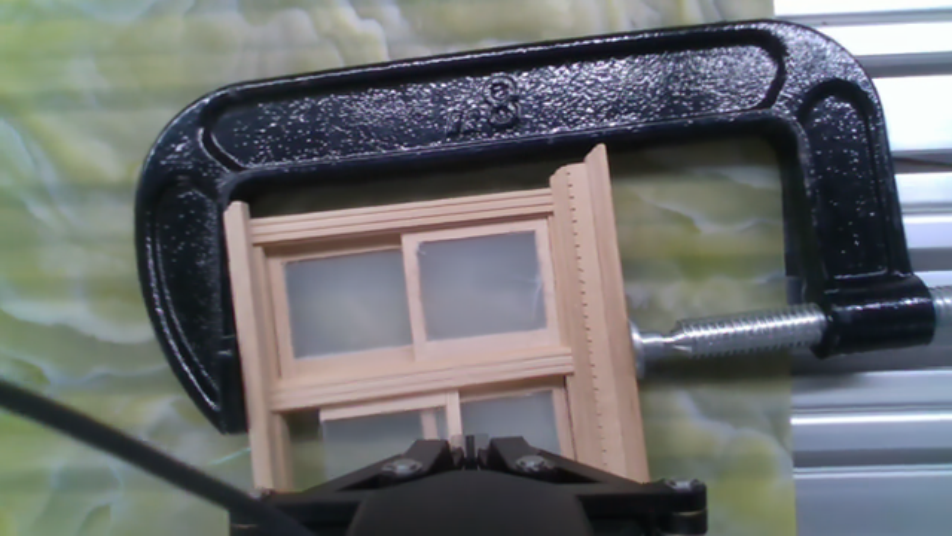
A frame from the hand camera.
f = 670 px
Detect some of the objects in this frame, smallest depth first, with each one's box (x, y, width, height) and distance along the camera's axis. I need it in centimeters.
1. wooden miniature window frame: [225, 146, 424, 344], 25.6 cm
2. black metal C-clamp: [135, 21, 817, 411], 26.2 cm

